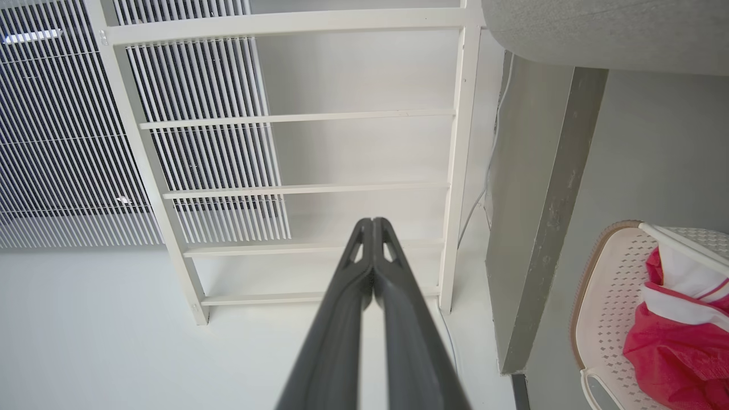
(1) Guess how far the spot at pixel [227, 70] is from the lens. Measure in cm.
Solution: ~70.0 centimetres
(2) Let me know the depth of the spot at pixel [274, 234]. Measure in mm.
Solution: ~898 millimetres
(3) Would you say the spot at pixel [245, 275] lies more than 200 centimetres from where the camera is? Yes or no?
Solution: no
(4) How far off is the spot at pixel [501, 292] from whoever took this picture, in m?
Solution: ~0.900 metres
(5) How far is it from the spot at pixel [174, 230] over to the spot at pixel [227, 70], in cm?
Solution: ~49.5 centimetres
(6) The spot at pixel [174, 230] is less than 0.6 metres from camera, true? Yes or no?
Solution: no
